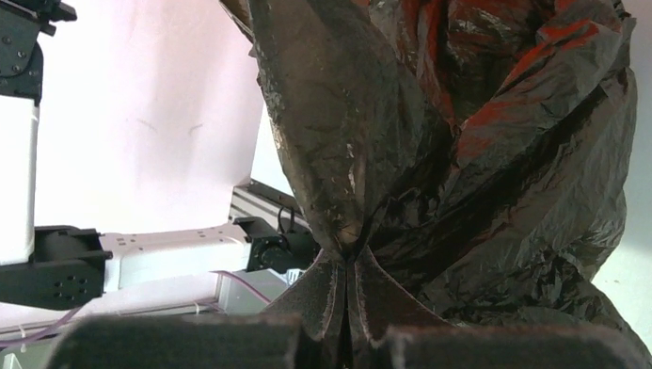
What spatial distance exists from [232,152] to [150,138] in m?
0.183

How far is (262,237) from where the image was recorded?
0.623 m

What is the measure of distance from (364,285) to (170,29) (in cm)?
83.8

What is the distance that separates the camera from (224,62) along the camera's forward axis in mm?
883

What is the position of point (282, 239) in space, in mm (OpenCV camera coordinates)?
(-68, 88, 649)

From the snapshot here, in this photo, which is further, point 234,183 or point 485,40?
point 234,183

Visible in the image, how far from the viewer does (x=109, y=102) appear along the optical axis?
76.8cm

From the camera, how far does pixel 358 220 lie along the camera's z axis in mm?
131

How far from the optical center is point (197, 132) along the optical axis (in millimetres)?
883

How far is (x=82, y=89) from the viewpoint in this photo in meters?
0.736

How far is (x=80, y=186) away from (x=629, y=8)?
86.9 centimetres

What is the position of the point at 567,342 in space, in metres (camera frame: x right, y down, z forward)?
(0.019, 0.013, 0.031)

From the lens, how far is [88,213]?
79.1cm

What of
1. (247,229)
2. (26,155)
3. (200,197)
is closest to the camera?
(26,155)

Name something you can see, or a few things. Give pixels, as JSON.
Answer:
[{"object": "film", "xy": [475, 152]}]

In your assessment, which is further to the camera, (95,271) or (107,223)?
(107,223)

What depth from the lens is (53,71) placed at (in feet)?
2.313

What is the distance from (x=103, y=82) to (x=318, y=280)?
0.798 meters
